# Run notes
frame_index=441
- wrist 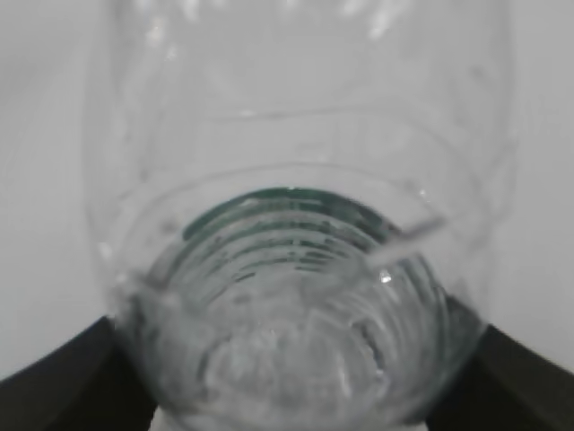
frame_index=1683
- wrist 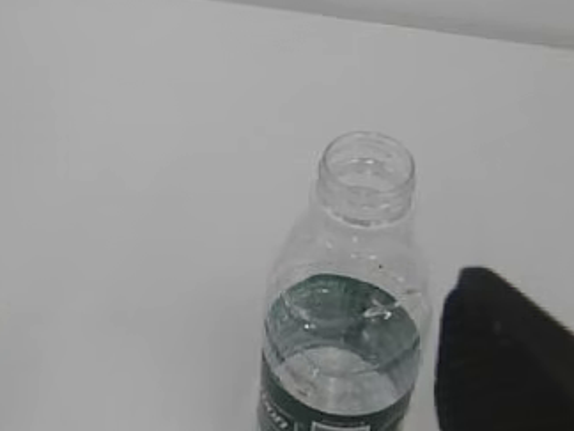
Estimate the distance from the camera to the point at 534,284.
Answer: 46.2 centimetres
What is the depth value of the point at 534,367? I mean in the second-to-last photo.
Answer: 7.7 centimetres
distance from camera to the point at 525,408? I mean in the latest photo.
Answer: 9.8 centimetres
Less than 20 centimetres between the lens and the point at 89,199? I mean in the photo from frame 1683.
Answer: no
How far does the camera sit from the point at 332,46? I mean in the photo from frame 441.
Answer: 31.4 centimetres
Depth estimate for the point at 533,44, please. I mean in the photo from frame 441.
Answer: 30.2 centimetres
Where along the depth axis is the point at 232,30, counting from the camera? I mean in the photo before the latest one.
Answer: 32.0 centimetres
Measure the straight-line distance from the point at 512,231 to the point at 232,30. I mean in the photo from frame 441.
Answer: 23.1 centimetres
